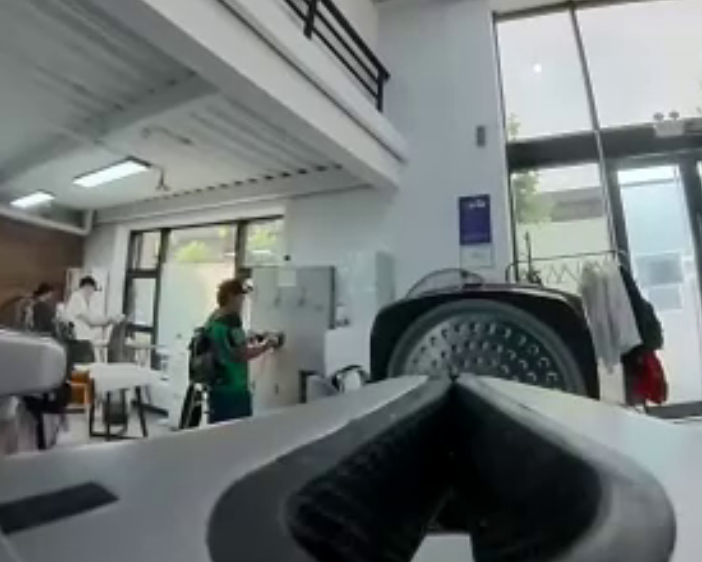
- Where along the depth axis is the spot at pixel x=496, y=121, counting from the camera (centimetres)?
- 317 cm
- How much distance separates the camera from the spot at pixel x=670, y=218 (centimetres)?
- 257 cm
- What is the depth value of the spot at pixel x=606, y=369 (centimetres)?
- 251 cm
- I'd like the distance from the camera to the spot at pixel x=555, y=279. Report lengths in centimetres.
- 296 cm
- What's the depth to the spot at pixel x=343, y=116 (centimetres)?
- 272 cm
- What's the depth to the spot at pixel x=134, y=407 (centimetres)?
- 446 cm
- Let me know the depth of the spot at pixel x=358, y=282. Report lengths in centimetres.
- 340 cm
